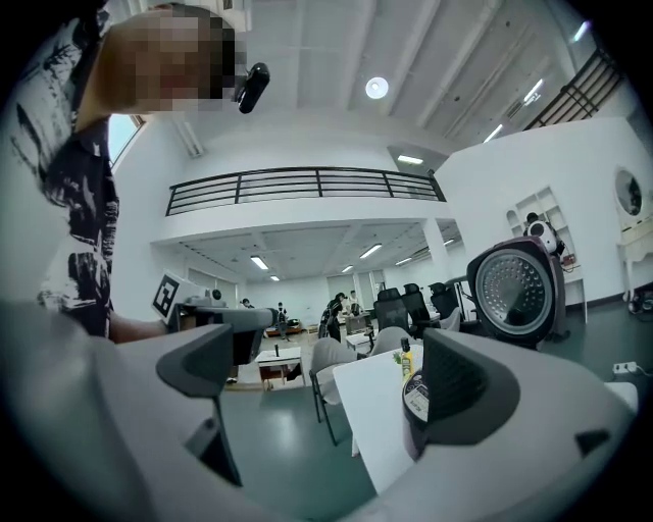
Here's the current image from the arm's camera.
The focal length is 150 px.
closer to camera: point 305,159 or point 451,143? Tell me briefly. Point 305,159, by the look of it.
How much distance lies between point 451,143 and point 305,159, point to point (m)? Tell me briefly. Best guess: 6.04 m.
Point 253,256 to point 304,213, how far (m)? Tell me briefly. Looks like 1.78 m.
Point 227,138 — depth (m)? Answer in a sentence. That's 2.90 m.
Can you tell how far point 253,256 is from the camera (m)? Tell me briefly. Estimated at 3.39 m.
Determine the additional camera distance of point 416,168 over point 304,213. Answer in m. Answer in a sentence. Point 416,168 is farther by 2.80 m.
How far are point 416,168 and point 227,138 from each other (m)? Tell me briefly. approx 6.60 m
